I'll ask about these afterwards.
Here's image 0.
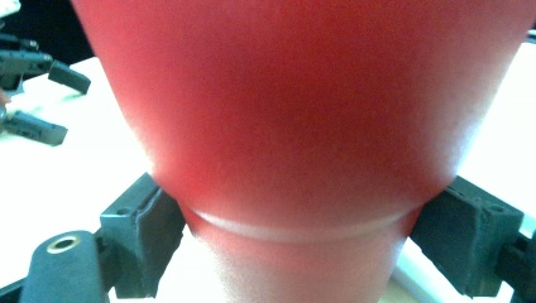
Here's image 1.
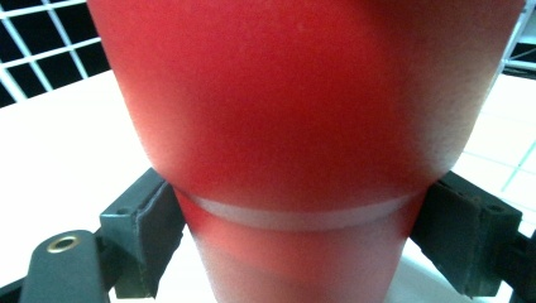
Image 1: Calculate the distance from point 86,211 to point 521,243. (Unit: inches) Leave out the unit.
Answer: 8.6
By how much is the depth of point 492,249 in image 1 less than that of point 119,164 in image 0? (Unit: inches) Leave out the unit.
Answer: 7.0
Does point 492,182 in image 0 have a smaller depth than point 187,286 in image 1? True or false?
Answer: False
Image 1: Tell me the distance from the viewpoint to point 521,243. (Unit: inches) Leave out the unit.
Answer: 2.5
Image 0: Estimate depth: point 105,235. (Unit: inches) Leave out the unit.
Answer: 2.6
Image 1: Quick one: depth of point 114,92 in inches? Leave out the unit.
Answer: 12.8
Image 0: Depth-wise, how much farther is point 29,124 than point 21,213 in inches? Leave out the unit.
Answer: 2.4
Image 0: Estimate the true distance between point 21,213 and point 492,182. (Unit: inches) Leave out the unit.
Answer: 13.9
